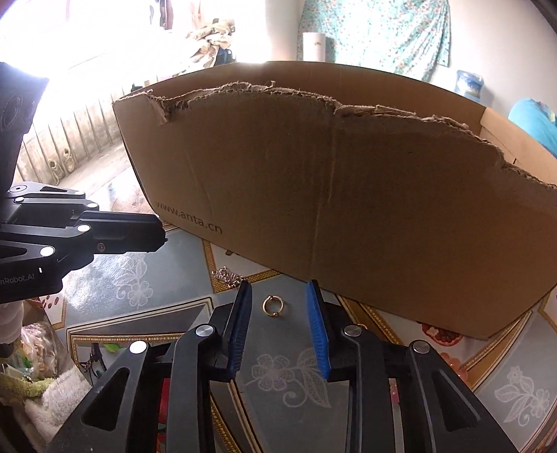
How far into the scene is the point at (237, 331), counting from the camera?
77 millimeters.

How far into the scene is the point at (228, 145), counting from the camera?
96 millimeters.

How far into the scene is the point at (205, 128), counting from the camera?
94 millimeters.

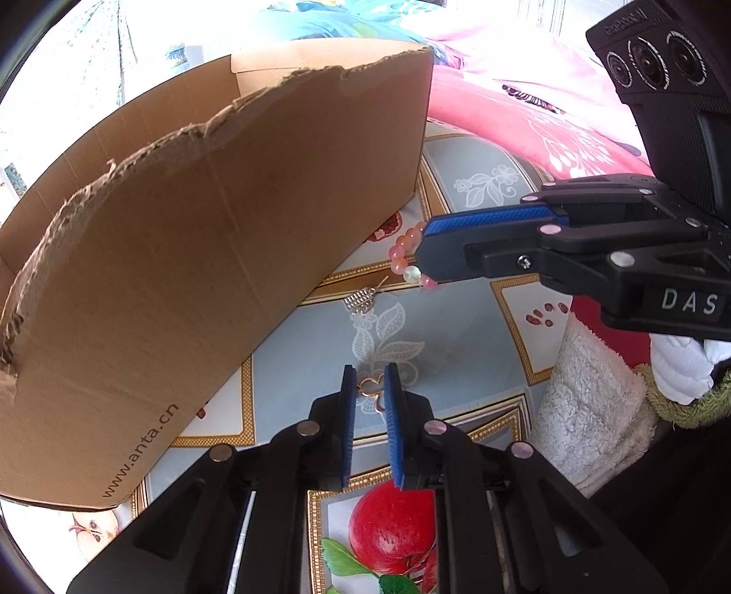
How far into the scene is the point at (523, 247), counting from the camera?
77 millimeters.

How far into the scene is the point at (342, 269), counting from the camera?
165 millimeters.

How far into the scene is the point at (503, 360), counting from the camera?
136 millimeters.

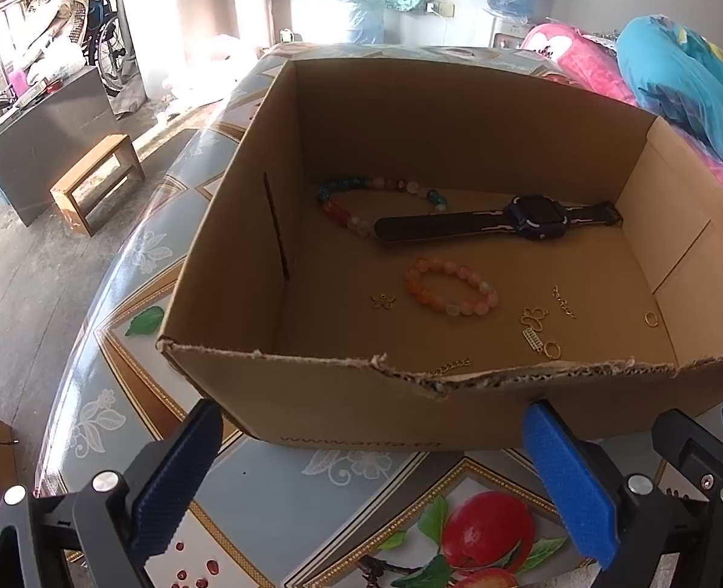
How far into the scene is the point at (205, 39), counting from the camera?
1465 millimeters.

How far into the scene is the point at (453, 239), counting from the camera?
269 millimeters.

How far into the scene is the point at (307, 271), counting from the camera?
252 millimeters.

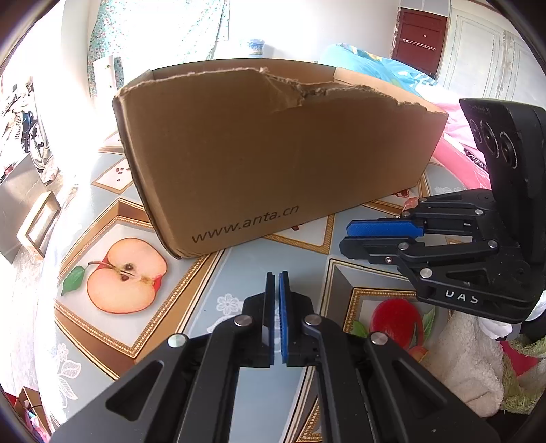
How far into the scene is the point at (302, 346), counting from the camera?
69 millimeters.

How far into the scene is the point at (243, 280), counting from the camera?
135 millimeters.

How far into the scene is the point at (241, 122), counting from the camera?
84 millimeters.

